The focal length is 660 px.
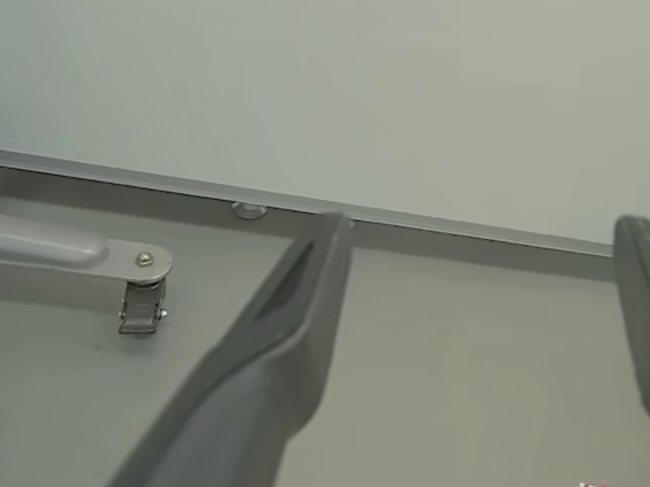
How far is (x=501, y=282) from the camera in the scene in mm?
762

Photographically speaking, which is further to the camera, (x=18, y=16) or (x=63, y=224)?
(x=63, y=224)

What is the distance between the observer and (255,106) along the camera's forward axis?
637mm

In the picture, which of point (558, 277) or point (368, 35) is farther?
point (558, 277)

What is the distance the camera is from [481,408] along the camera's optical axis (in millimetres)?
629

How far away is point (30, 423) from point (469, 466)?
359 mm

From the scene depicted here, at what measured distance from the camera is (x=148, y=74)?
62.4 centimetres

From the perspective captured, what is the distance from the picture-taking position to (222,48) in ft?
1.975

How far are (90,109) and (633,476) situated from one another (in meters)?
0.608

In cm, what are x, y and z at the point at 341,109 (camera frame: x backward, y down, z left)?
(-63.2, -12.8, -1.7)

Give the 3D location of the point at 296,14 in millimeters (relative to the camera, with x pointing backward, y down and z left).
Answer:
(-573, -197, 24)

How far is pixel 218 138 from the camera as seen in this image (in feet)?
2.183

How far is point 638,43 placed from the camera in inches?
22.05

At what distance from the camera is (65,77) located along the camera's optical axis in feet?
2.069

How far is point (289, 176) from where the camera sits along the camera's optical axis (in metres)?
0.690

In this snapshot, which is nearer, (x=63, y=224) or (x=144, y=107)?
(x=144, y=107)

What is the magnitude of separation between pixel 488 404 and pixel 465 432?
4.2cm

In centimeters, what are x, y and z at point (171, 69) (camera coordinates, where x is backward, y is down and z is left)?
(-61.9, -15.7, 13.4)

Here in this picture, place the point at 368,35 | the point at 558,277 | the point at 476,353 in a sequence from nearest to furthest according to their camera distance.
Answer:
the point at 368,35
the point at 476,353
the point at 558,277

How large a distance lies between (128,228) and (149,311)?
15.7 centimetres

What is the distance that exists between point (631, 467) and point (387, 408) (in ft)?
0.785

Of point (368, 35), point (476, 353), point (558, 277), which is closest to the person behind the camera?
point (368, 35)

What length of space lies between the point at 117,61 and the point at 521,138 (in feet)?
1.248
